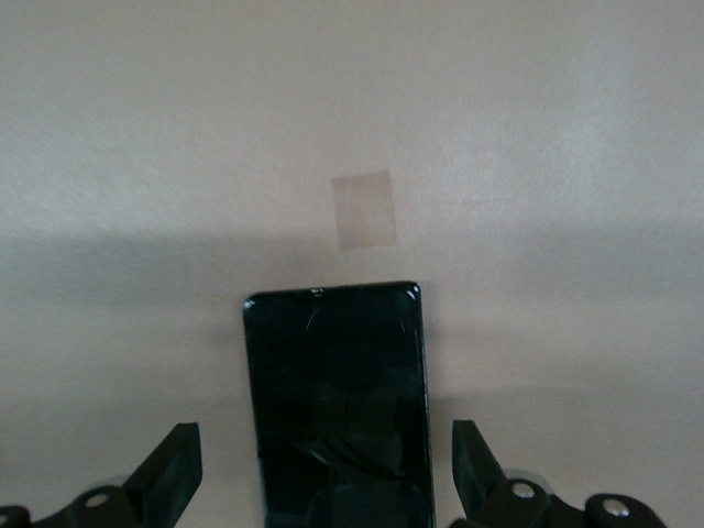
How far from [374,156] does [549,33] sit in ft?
0.271

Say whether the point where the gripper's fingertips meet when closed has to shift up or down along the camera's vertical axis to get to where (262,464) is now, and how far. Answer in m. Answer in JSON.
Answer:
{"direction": "down", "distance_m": 0.020}

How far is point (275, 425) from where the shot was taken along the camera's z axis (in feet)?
0.575

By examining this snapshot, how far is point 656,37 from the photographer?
16.5 centimetres

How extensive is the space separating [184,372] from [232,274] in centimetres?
4.7

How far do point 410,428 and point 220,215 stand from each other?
116 mm

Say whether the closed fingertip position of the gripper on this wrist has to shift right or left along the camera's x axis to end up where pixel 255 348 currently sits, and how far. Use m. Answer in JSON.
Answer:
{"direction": "left", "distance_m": 0.030}

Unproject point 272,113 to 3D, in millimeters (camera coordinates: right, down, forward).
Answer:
(-33, -61, 168)

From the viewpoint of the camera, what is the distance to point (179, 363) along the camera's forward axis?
0.180 metres

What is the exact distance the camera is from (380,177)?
0.560 ft

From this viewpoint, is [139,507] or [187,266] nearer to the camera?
[139,507]

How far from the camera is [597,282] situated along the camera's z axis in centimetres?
17.5

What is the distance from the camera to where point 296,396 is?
0.571 feet

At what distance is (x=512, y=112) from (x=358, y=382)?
124 mm

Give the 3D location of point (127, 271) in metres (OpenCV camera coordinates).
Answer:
(-0.094, 0.001, 0.175)

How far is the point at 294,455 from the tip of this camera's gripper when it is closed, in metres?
0.024

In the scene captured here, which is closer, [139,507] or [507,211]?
[139,507]

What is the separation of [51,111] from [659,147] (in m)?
0.243

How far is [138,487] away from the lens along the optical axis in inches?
4.46

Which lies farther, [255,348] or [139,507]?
[255,348]

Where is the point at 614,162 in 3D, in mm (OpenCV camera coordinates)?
(104, -43, 170)

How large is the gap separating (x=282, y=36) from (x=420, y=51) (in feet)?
0.178

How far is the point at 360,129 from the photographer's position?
16.9 centimetres

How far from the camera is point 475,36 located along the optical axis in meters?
0.165

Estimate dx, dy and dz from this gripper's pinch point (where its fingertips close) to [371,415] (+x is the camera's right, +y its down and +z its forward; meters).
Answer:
(0.017, -0.003, 0.009)
